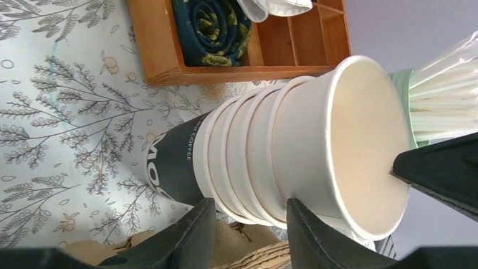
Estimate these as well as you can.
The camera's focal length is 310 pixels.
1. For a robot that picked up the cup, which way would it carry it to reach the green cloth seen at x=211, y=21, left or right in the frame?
Left.
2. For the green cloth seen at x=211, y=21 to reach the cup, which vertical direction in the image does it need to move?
Down.
